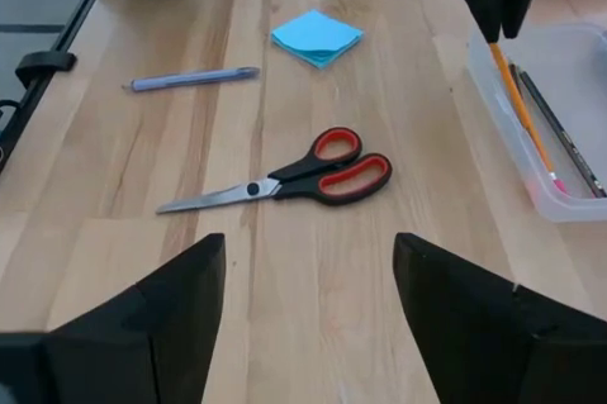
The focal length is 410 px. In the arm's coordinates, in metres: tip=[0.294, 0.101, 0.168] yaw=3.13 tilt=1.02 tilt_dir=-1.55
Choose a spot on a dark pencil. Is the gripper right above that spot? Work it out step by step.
Dark pencil: at (584, 169)
Spot straight below the gripper: (302, 390)
Error right in the picture ≈ 0.243 m
Error up in the picture ≈ 0.164 m
Picture right, in the arm's axes = (cos(yaw), sin(yaw)) = (cos(3.13), sin(3.13)) = (-1.000, 0.012)
Picture up, in the arm's axes = (-sin(yaw), cos(yaw)) = (-0.012, -1.000)
Move = error right × picture right + error up × picture up = 0.243 × (-1.000, 0.012) + 0.164 × (-0.012, -1.000) = (-0.245, -0.161) m
Goal = tip + move = (0.294, 0.101) + (-0.245, -0.161) = (0.049, -0.060) m
Distance to move = √((-0.245)² + (-0.161)²) = 0.293 m
Lined up (within 0.02 m)? 0.293 ≥ 0.02, so no
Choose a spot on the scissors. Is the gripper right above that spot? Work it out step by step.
Scissors: at (308, 177)
Spot straight below the gripper: (302, 390)
Error right in the picture ≈ 0.012 m
Error up in the picture ≈ 0.159 m
Picture right, in the arm's axes = (cos(yaw), sin(yaw)) = (cos(3.13), sin(3.13)) = (-1.000, 0.012)
Picture up, in the arm's axes = (-sin(yaw), cos(yaw)) = (-0.012, -1.000)
Move = error right × picture right + error up × picture up = 0.012 × (-1.000, 0.012) + 0.159 × (-0.012, -1.000) = (-0.014, -0.159) m
Goal = tip + move = (0.294, 0.101) + (-0.014, -0.159) = (0.280, -0.058) m
Distance to move = √((-0.014)² + (-0.159)²) = 0.160 m
Lined up (within 0.02 m)? 0.160 ≥ 0.02, so no
